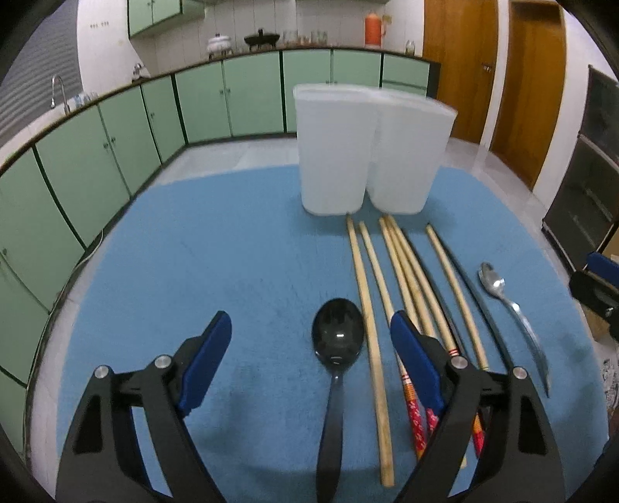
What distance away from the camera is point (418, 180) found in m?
0.21

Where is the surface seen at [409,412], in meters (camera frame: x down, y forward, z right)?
(0.097, 0.113, 0.060)

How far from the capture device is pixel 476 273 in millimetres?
186

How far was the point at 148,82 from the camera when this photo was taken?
1069 millimetres

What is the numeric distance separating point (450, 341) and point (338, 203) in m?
0.16

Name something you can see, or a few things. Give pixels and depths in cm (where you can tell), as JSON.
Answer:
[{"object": "black spoon", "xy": [337, 348], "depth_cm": 13.4}, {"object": "blue mat", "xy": [217, 263], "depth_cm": 20.1}, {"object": "dark glass cabinet", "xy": [588, 182]}, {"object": "white two-compartment holder", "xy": [368, 147], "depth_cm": 18.3}, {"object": "metal spoon", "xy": [493, 282], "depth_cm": 17.0}]

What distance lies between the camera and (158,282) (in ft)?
0.61

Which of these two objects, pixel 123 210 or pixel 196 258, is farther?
pixel 123 210

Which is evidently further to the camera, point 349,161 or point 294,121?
point 294,121

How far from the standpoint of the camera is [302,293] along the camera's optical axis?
179mm

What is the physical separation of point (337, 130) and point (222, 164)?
1556 mm

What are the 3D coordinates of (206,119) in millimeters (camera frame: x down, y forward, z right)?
(-1140, 1641, -884)

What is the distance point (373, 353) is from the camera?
0.14 metres

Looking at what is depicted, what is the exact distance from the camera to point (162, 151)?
1.47 metres

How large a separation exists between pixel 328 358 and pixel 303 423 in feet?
0.14

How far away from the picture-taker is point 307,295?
178 millimetres

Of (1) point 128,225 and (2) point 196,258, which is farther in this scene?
(1) point 128,225

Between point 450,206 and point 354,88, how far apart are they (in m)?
0.18
